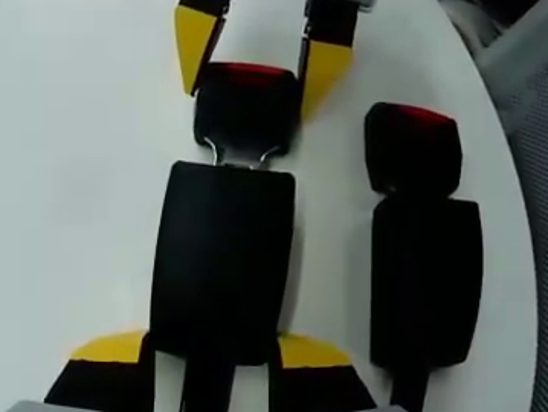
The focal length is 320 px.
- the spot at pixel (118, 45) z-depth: 0.190 m
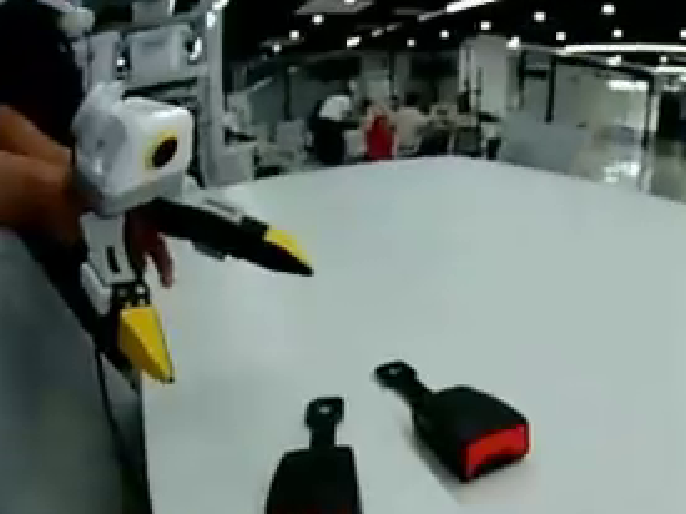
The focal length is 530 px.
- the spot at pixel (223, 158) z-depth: 3.206 m
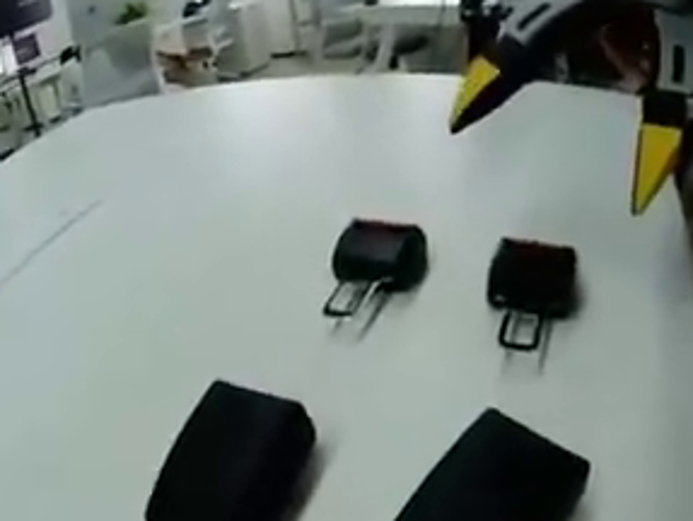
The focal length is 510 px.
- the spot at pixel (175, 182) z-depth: 0.517 m
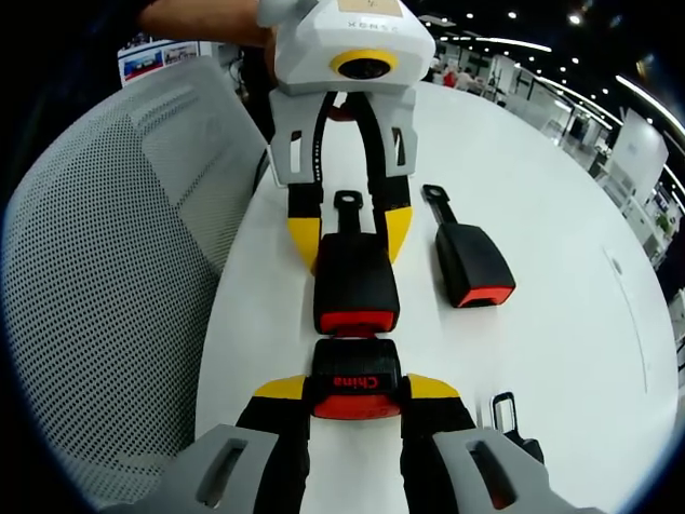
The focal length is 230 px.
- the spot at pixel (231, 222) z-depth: 0.250 m
